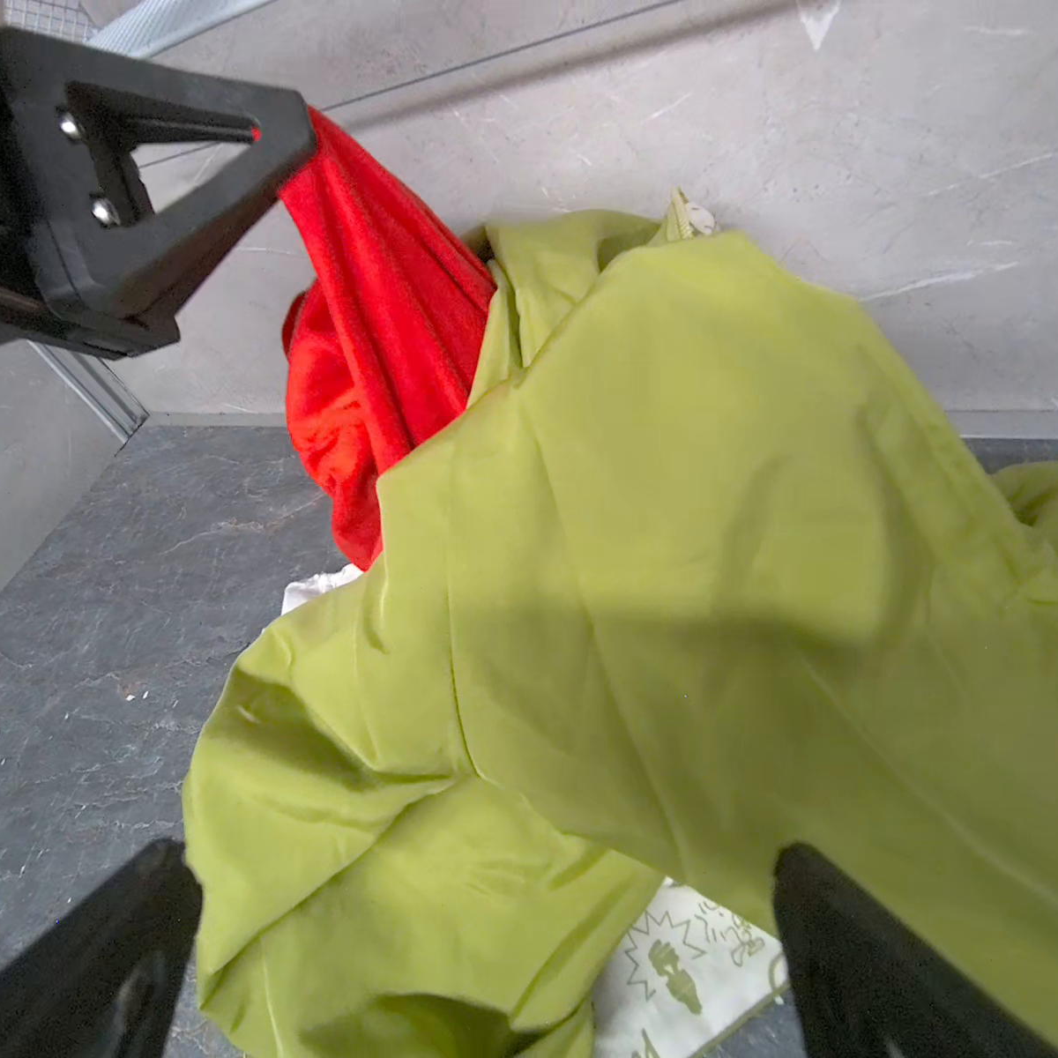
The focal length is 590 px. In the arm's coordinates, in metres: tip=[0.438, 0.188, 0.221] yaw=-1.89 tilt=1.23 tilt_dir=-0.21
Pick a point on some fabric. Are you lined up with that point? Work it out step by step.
Fabric: pixel (379, 349)
Going straight down, the gripper lands at: (626, 1009)
Offset right in the image ≈ -0.040 m
Offset up in the image ≈ 0.172 m
Image right, in the arm's axes = (cos(yaw), sin(yaw)) = (cos(-1.89), sin(-1.89)) = (-0.314, -0.949)
Image up, in the arm's axes = (-sin(yaw), cos(yaw)) = (0.949, -0.314)
Move = offset right × image right + offset up × image up = -0.040 × (-0.314, -0.949) + 0.172 × (0.949, -0.314) = (0.176, -0.016) m
Target = tip + move = (0.438, 0.188) + (0.176, -0.016) = (0.614, 0.172) m
Distance to move = √(0.176² + (-0.016)²) = 0.177 m
Lined up (within 0.02 m)? 0.177 ≥ 0.02, so no
